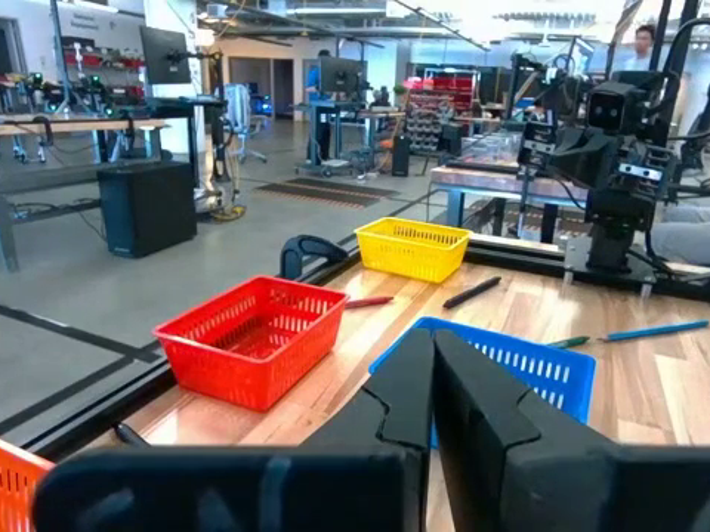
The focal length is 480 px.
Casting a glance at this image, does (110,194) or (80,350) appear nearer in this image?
(80,350)

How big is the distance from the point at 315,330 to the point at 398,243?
0.281 m

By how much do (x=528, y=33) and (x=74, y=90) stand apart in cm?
384.4

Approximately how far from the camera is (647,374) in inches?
17.88

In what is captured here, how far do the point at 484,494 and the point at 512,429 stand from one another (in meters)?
0.012

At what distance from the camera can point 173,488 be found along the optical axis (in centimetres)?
3.5

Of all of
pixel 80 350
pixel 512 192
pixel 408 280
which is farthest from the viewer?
pixel 80 350

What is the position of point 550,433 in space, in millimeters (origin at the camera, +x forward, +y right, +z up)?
(58, 25, -21)

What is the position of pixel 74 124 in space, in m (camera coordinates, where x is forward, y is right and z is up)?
(3.090, -1.718, 0.871)

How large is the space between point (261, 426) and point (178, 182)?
330.8cm

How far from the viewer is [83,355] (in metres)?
2.079

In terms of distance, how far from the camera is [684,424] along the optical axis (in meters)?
0.382

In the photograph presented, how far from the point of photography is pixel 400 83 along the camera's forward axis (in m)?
4.857

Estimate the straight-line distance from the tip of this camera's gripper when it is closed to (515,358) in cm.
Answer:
32.4

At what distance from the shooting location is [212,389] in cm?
40.8

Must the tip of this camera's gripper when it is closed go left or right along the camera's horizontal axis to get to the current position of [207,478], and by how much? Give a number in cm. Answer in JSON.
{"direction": "left", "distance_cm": 3.0}

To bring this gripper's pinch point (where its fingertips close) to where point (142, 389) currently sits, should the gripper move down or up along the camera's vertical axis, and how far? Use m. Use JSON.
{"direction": "down", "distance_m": 0.081}

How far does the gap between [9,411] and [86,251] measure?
1.760 meters

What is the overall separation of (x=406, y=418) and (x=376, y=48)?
5.256 m

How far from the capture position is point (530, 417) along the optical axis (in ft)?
0.207

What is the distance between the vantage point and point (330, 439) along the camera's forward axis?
5.9cm

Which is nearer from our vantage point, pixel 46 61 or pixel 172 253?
pixel 172 253

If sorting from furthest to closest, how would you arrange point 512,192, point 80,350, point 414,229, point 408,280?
1. point 80,350
2. point 512,192
3. point 414,229
4. point 408,280

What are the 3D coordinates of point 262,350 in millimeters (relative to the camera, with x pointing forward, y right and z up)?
(486, -91, -85)

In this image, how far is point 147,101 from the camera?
3708 millimetres

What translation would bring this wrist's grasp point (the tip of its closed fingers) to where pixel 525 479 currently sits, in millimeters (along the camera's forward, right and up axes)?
(-57, 0, -4)

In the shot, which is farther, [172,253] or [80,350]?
[172,253]
